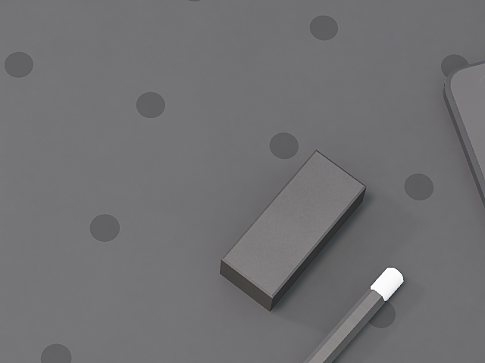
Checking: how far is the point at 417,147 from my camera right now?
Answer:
73.3 centimetres
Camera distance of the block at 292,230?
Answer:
69.9 centimetres
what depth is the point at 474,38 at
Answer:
75.3 centimetres
